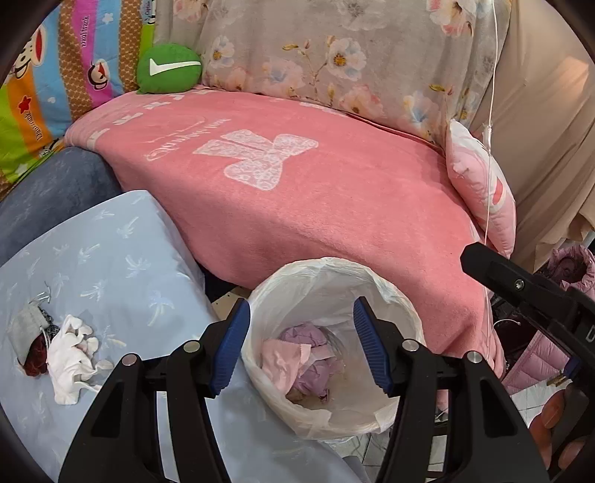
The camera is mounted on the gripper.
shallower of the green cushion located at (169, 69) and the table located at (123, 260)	the table
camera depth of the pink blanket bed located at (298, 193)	0.40 meters
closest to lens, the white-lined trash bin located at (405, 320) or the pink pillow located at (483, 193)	the white-lined trash bin
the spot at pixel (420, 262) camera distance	0.35 meters
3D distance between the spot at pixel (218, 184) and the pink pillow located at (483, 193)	0.63 meters
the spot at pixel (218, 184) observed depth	0.38 meters
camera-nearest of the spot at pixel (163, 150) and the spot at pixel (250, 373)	the spot at pixel (250, 373)
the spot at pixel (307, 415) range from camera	0.19 meters
